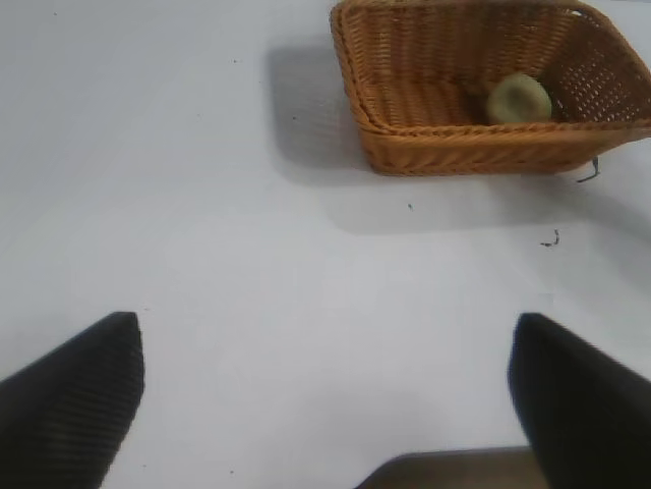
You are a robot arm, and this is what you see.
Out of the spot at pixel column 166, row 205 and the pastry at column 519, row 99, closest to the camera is the spot at pixel column 166, row 205.
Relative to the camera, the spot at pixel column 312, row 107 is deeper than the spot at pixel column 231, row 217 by 3 inches.
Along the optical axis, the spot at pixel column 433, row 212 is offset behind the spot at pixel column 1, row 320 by 4 inches.
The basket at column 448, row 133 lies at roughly 15 inches from the camera.
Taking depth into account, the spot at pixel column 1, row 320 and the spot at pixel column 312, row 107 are 12 inches apart.
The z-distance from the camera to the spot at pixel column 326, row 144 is 18 inches.
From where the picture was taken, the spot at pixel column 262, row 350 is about 13 inches away.
